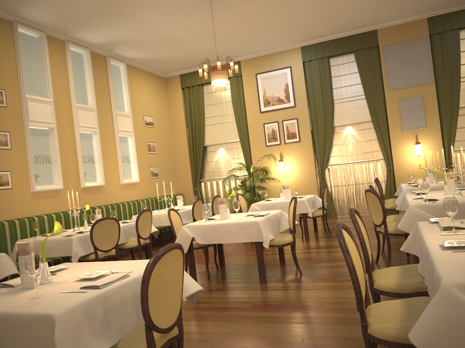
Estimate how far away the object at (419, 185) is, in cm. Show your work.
Endpoints: (420, 178), (420, 195)
Actual size ~ 22.8 cm
Apparent size = 195 - 178 = 17 px
Focal length ~ 400 px
Depth = focal length * actual size / apparent size = 400 * 22.8 / 17 = 536.5 cm
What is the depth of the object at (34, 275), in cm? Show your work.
Endpoints: (31, 255), (36, 298)
Actual size ~ 23.4 cm
Apparent size = sqrt((36 - 31)**2 + (298 - 255)**2) = 43 px
Depth = focal length * actual size / apparent size = 400 * 23.4 / 43 = 217.7 cm
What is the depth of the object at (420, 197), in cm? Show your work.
Endpoints: (412, 198), (426, 197)
Actual size ~ 17.6 cm
Apparent size = sqrt((426 - 412)**2 + (198 - 197)**2) = 14 px
Depth = focal length * actual size / apparent size = 400 * 17.6 / 14 = 502.9 cm
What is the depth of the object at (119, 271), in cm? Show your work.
Endpoints: (110, 271), (133, 271)
Actual size ~ 14.7 cm
Apparent size = 133 - 110 = 23 px
Depth = focal length * actual size / apparent size = 400 * 14.7 / 23 = 255.7 cm
